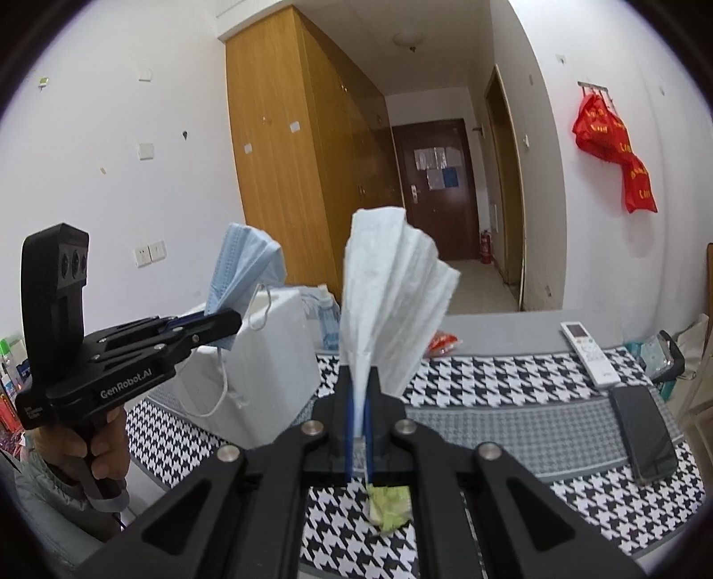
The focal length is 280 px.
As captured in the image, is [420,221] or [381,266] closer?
[381,266]

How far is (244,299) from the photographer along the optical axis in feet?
0.61

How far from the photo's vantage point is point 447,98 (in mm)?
2848

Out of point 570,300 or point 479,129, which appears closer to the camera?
point 570,300

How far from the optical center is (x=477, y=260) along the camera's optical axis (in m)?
3.59

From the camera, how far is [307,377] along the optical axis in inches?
15.47

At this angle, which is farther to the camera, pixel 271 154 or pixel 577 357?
pixel 271 154

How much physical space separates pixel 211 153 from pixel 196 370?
1.60m

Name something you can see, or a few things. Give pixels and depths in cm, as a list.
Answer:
- red packet (441, 343): 44.3 cm
- houndstooth cloth (513, 383): 33.7 cm
- green packet (392, 503): 19.3 cm
- small bottle (328, 321): 51.4 cm
- remote (588, 352): 31.3 cm
- folded white tissue (392, 290): 12.7 cm

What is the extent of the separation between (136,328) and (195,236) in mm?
1387

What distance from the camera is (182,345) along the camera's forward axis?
13.8cm

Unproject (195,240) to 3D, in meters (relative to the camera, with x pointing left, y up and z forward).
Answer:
(0.880, 0.341, 1.276)

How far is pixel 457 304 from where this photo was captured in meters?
2.39

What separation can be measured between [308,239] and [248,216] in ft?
1.55

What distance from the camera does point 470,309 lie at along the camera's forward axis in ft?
7.42

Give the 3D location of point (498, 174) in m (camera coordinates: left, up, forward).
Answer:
(-1.467, 1.332, 2.330)

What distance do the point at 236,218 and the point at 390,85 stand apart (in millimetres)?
2841

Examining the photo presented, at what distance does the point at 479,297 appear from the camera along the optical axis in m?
2.46
